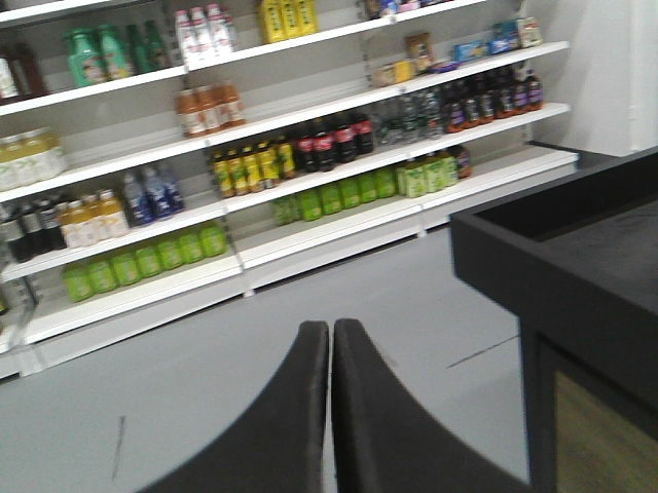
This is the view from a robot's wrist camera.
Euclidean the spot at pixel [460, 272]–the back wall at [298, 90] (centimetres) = 195
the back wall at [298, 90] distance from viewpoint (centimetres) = 251
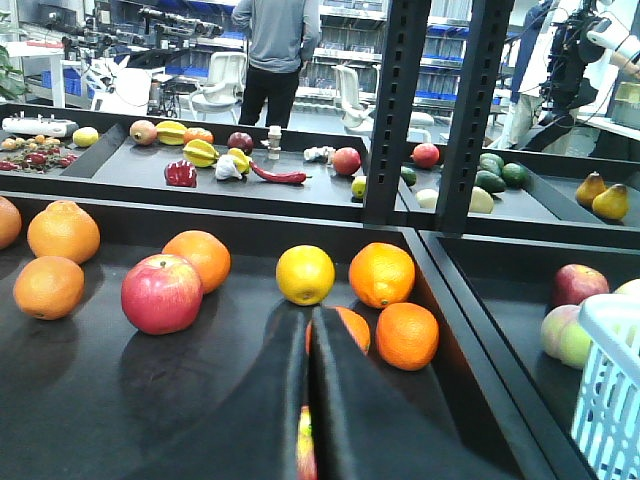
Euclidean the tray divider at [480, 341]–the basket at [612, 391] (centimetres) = 14
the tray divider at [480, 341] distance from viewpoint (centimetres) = 54
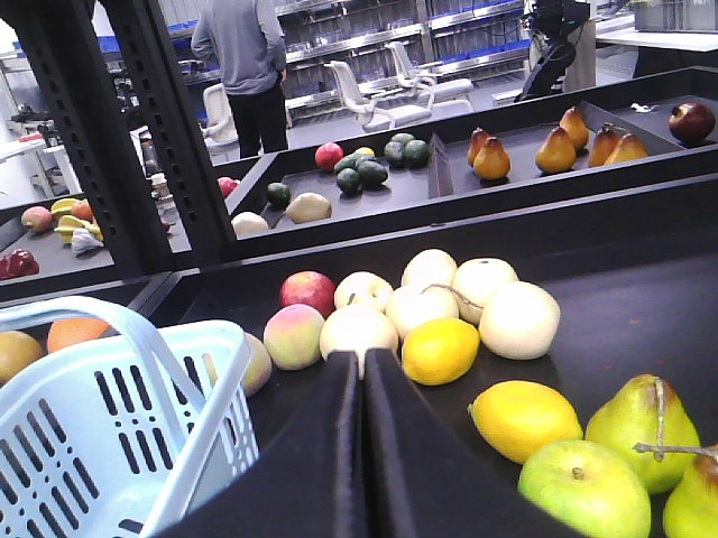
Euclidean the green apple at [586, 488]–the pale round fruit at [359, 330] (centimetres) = 29
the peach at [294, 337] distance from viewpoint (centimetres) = 64
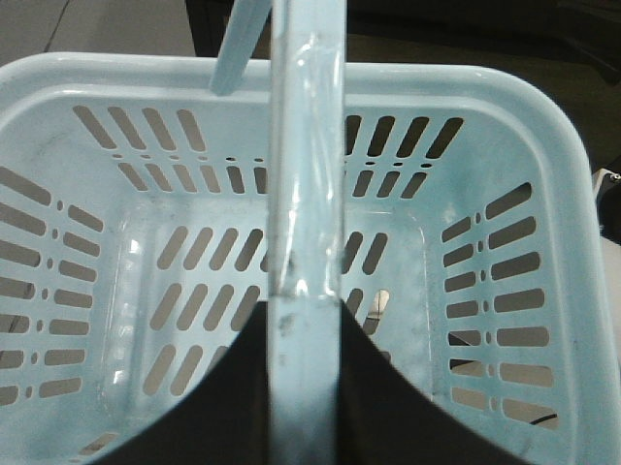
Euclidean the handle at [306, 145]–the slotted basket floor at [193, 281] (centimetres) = 26
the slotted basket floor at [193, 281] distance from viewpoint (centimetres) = 33
